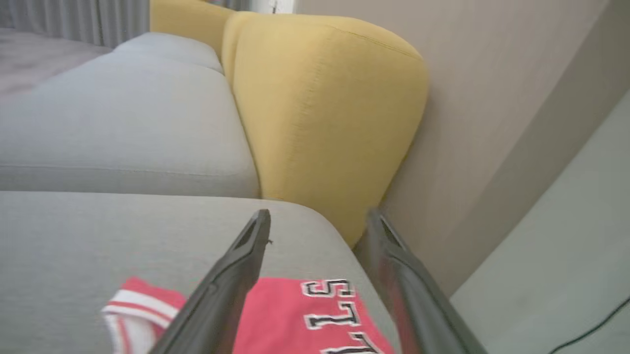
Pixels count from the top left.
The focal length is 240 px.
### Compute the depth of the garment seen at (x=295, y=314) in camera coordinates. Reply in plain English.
Approximately 207 mm.

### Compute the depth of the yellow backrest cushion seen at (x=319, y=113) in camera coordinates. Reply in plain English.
Approximately 452 mm.

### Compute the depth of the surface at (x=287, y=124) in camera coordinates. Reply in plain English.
Approximately 479 mm.

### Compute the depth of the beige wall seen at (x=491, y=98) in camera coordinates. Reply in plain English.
Approximately 428 mm.

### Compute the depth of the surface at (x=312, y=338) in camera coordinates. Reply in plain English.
Approximately 195 mm.

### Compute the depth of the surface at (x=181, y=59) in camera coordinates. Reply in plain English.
Approximately 1245 mm.

